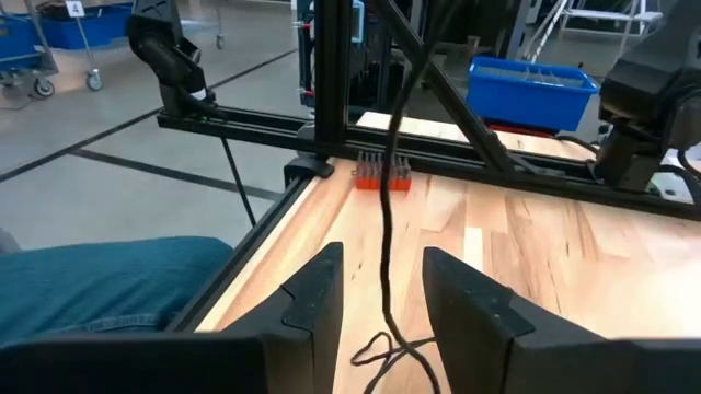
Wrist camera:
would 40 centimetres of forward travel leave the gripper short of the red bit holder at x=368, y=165 Nope.
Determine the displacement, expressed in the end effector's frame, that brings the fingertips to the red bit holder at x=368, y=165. Right: 0.9 centimetres, down: 6.0 centimetres, forward: 32.8 centimetres.
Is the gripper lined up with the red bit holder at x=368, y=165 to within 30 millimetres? Nope.
